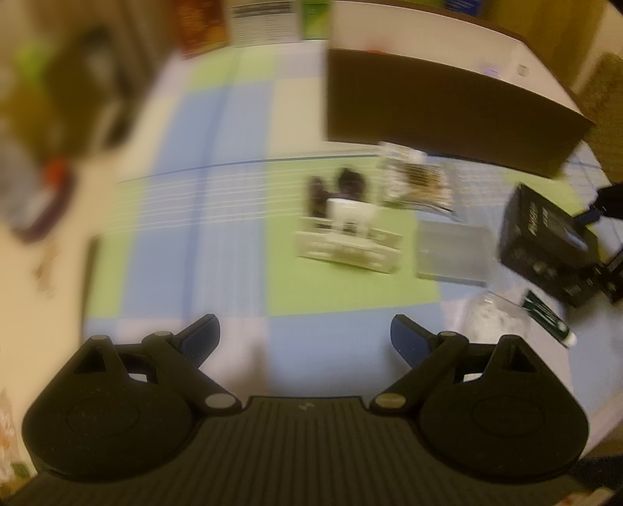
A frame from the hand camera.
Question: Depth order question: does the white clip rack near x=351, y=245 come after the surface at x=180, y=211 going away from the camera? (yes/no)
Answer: No.

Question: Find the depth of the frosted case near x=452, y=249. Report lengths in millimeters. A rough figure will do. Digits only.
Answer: 236

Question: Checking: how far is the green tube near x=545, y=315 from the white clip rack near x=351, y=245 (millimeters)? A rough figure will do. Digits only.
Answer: 212

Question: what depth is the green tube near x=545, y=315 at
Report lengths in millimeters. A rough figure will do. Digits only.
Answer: 209

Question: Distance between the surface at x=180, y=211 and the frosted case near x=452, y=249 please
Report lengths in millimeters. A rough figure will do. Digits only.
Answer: 270

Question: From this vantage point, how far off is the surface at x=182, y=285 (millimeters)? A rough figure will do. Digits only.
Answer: 250

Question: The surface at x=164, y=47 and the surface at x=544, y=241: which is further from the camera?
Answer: surface at x=164, y=47

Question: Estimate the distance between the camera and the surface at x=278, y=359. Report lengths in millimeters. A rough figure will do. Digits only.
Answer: 220

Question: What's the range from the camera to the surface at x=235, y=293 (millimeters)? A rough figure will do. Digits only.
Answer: 246

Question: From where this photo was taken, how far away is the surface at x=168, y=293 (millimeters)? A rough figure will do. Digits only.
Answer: 247

